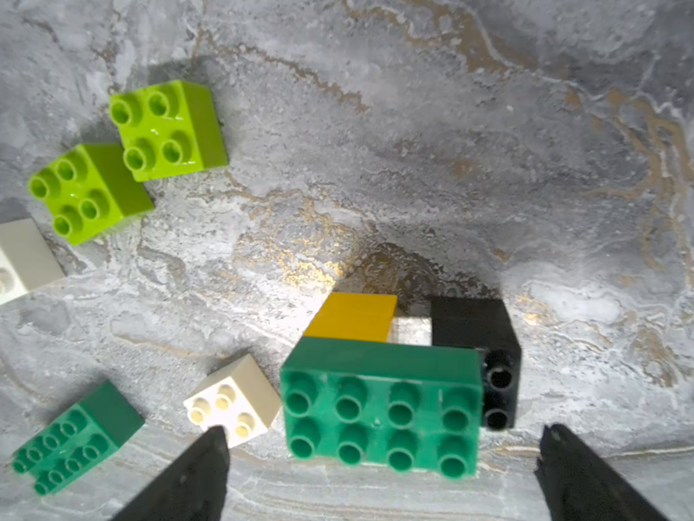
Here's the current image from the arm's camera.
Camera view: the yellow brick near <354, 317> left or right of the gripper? Left
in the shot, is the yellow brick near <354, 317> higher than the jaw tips Yes
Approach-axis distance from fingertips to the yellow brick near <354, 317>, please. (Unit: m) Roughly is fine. 0.05 m
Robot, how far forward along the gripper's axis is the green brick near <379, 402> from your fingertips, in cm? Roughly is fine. 1 cm
